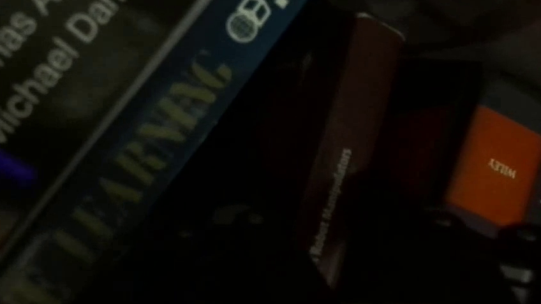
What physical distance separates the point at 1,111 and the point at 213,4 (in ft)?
0.191

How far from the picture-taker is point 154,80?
11.5 cm

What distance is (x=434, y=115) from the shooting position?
0.170 meters

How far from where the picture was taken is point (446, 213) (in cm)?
13.4

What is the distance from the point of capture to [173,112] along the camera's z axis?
11.7 cm

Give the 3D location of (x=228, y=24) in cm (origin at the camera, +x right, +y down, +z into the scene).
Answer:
(-1.1, -3.4, 12.3)

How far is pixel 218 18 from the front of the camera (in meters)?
0.122

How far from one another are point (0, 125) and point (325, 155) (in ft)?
0.321

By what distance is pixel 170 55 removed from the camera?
0.116 meters

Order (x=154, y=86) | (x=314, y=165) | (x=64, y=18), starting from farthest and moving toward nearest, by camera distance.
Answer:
(x=314, y=165) > (x=154, y=86) > (x=64, y=18)

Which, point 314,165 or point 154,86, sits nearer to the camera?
point 154,86

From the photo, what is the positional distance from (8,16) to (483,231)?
15.1 centimetres

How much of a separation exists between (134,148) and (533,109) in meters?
0.140

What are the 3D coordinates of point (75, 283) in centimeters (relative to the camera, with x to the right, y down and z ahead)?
(-4.6, 3.1, 10.7)

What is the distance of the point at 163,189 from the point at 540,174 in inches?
5.45

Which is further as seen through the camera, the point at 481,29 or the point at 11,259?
the point at 481,29

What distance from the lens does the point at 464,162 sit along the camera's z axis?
161 mm

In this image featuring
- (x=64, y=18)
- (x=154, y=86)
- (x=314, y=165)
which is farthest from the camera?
(x=314, y=165)

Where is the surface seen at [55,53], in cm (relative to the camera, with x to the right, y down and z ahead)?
(-4.4, -2.0, 9.3)

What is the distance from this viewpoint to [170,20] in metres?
0.102

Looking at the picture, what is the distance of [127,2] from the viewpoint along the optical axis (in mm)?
99

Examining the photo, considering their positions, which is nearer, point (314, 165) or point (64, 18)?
point (64, 18)
